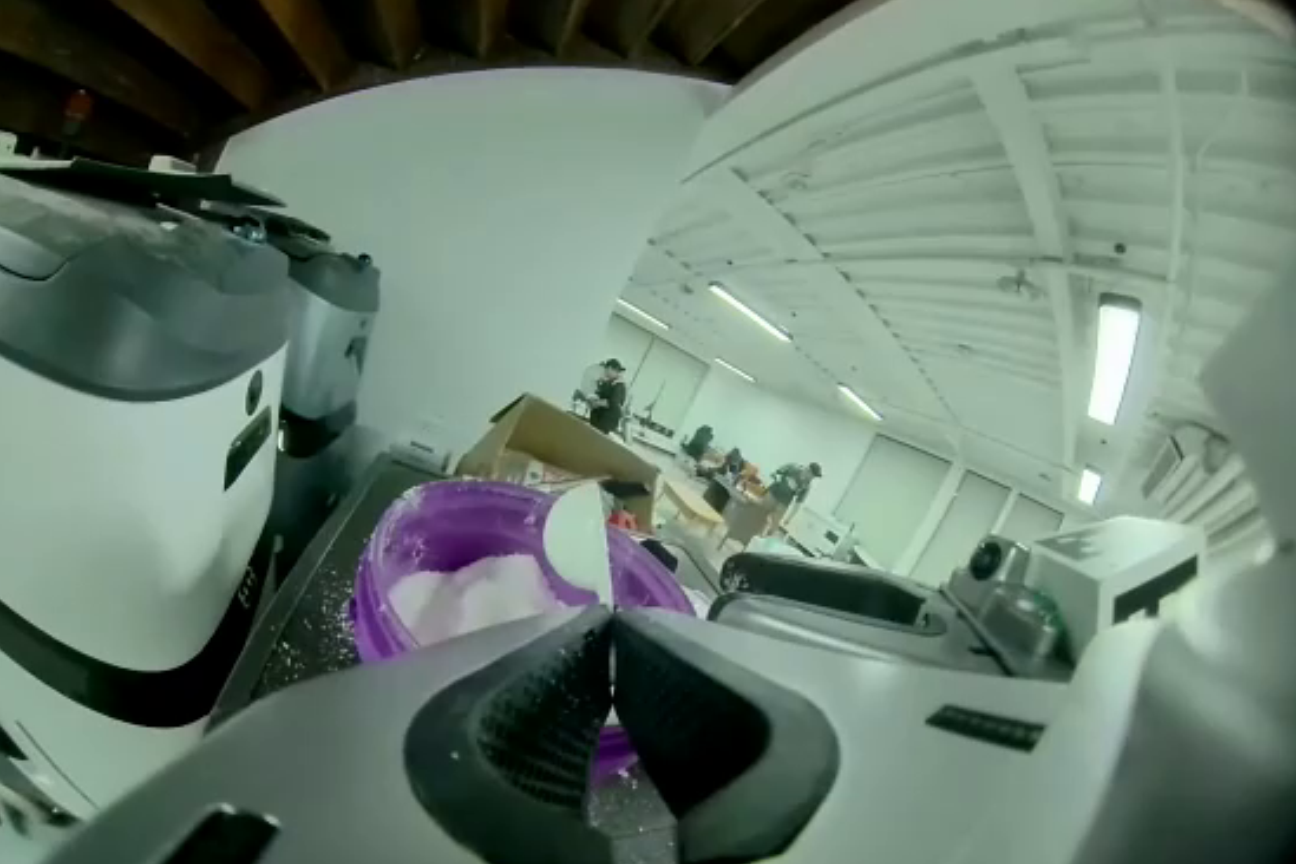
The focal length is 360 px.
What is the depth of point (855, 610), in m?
0.140
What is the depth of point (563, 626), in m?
0.097
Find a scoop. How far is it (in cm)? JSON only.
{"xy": [574, 539], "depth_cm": 14.2}
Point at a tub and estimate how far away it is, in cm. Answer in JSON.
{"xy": [423, 555], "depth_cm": 19.5}
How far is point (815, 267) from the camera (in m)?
2.412
